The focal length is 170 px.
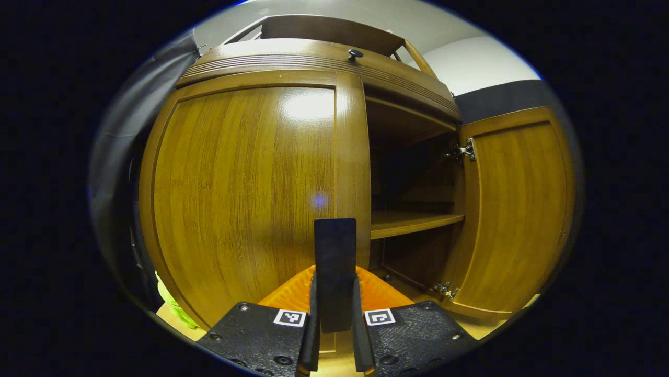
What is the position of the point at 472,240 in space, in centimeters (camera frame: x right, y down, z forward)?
(29.0, 11.7, 24.5)

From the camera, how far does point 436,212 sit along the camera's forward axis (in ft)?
1.117

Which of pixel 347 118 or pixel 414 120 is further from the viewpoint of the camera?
pixel 414 120

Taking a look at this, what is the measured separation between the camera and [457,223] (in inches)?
11.39

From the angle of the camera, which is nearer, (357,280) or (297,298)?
(297,298)

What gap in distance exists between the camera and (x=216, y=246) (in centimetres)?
11.7

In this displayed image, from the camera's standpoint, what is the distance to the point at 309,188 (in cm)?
14.6

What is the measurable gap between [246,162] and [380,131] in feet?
1.002

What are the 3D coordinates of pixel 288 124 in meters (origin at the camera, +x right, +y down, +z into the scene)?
(-0.043, -0.071, 0.142)

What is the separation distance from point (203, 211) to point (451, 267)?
476mm

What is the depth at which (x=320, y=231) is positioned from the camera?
0.385 ft

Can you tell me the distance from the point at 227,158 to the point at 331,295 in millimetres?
158

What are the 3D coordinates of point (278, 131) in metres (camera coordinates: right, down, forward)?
(-0.051, -0.062, 0.140)

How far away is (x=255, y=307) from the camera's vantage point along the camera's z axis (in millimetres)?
58

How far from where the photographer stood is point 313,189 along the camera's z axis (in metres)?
0.147

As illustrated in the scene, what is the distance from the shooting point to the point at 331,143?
0.153 metres

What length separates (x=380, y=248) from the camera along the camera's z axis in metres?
0.633

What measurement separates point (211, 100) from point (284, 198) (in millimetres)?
151

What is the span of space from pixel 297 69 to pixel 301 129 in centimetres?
11.0

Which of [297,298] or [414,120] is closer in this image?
[297,298]

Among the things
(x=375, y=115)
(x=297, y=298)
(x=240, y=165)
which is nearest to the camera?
(x=297, y=298)

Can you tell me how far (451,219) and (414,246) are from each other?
0.724ft

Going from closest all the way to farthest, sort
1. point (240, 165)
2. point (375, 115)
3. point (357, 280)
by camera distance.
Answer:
point (357, 280), point (240, 165), point (375, 115)
